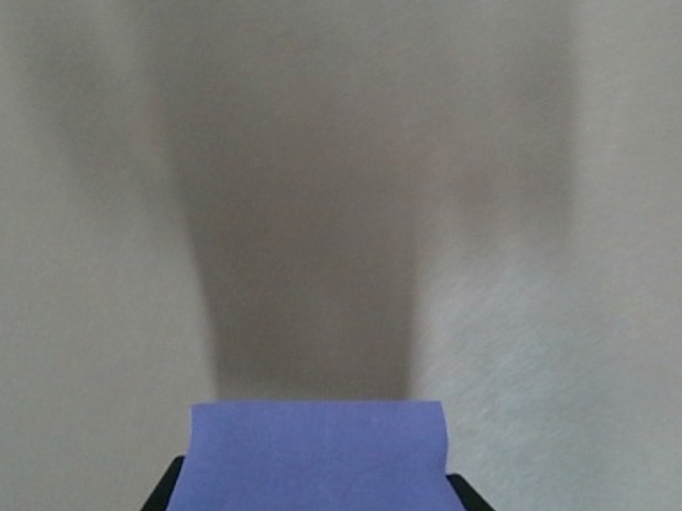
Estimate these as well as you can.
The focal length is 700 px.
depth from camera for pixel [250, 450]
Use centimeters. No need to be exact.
16 centimeters
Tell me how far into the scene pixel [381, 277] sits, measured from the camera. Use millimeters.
201 millimeters
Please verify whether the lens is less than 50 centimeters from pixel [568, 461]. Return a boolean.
true
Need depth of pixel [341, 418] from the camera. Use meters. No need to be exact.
0.17 meters
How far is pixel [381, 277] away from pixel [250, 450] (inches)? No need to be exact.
3 inches
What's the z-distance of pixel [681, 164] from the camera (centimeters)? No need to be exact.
18 centimeters
